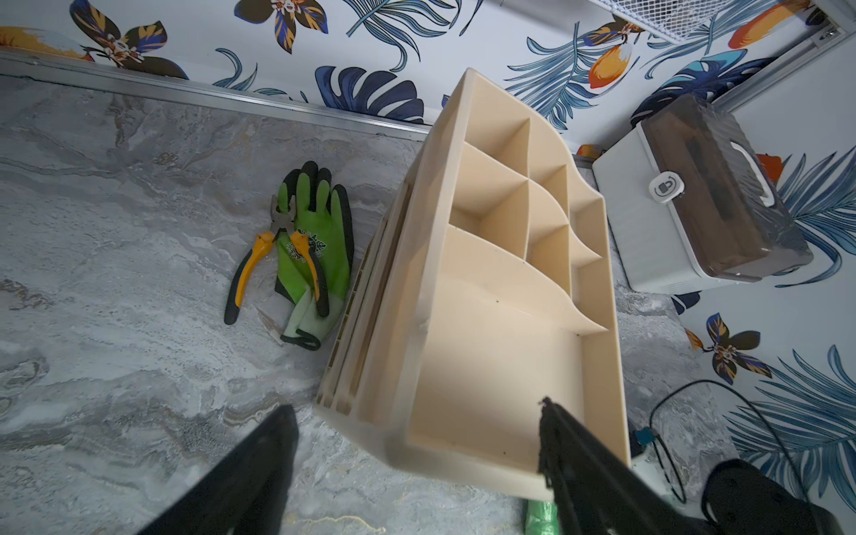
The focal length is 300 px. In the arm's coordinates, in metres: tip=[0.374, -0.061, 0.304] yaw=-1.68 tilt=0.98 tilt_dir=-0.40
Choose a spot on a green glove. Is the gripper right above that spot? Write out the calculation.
Green glove: pixel (315, 241)
Going straight down, the gripper lands at: (413, 421)
Gap right in the picture ≈ -0.033 m
Gap up in the picture ≈ 0.189 m
Picture right, in the arm's axes = (cos(yaw), sin(yaw)) = (cos(-1.68), sin(-1.68)) = (-0.109, -0.994)
Picture up, in the arm's axes = (-sin(yaw), cos(yaw)) = (0.994, -0.109)
Move = gap right · picture right + gap up · picture up = -0.033 · (-0.109, -0.994) + 0.189 · (0.994, -0.109) = (0.191, 0.012) m
Goal = tip + move = (0.374, -0.061) + (0.191, 0.012) = (0.565, -0.049) m
Distance to move = √(0.191² + 0.012²) = 0.191 m
Lined up (within 0.02 m)? 0.191 ≥ 0.02, so no
